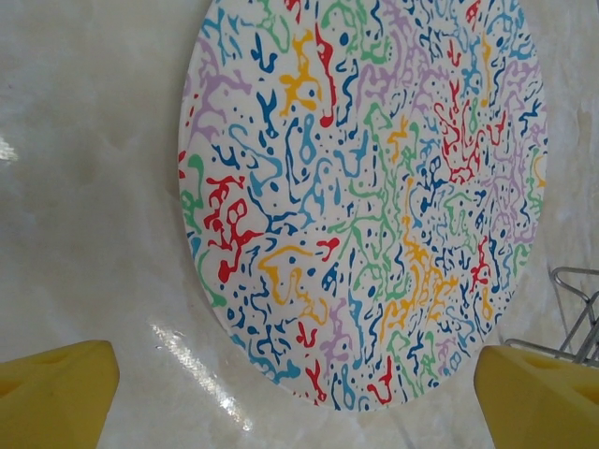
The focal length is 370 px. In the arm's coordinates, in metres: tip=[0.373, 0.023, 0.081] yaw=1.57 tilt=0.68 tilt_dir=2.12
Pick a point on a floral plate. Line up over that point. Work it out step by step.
Floral plate: at (364, 197)
Spot straight below the gripper: (215, 306)
Offset right in the image ≈ 0.080 m
Offset up in the image ≈ 0.038 m
Image right, in the arm's axes = (cos(yaw), sin(yaw)) = (cos(1.57), sin(1.57)) = (0.001, 1.000)
Image up, in the arm's axes = (-sin(yaw), cos(yaw)) = (-1.000, 0.001)
Move = offset right × image right + offset up × image up = 0.080 × (0.001, 1.000) + 0.038 × (-1.000, 0.001) = (-0.038, 0.080) m
Goal = tip + move = (0.373, 0.023) + (-0.038, 0.080) = (0.335, 0.103) m
Distance to move = √((-0.038)² + 0.080²) = 0.089 m
Lined up to begin with (within 0.02 m)? 0.089 ≥ 0.02, so no
